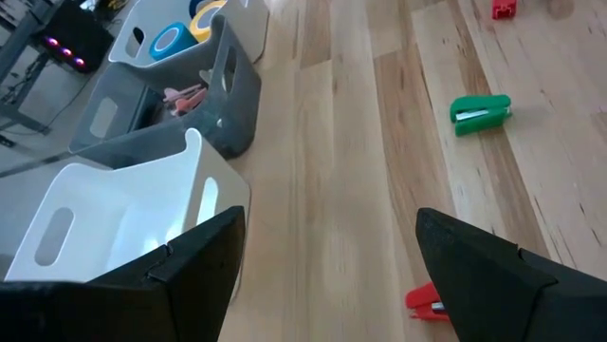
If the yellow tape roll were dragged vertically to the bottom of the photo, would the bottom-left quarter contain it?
Yes.

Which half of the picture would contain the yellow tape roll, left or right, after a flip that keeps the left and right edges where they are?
Left.

